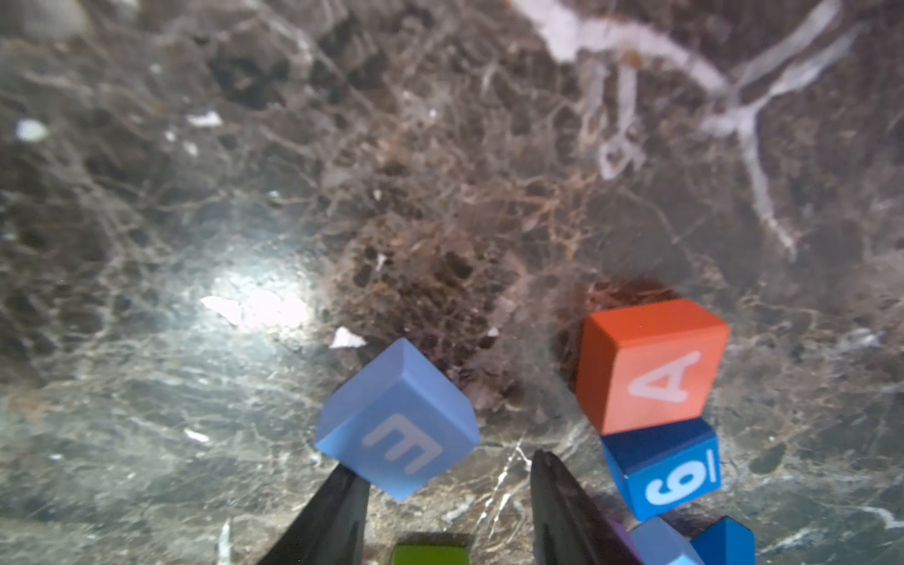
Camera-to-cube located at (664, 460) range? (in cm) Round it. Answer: about 10 cm
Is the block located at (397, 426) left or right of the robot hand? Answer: left
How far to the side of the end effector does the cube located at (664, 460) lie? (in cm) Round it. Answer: right: 6 cm
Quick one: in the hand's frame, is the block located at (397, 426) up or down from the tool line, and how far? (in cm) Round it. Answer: up: 3 cm
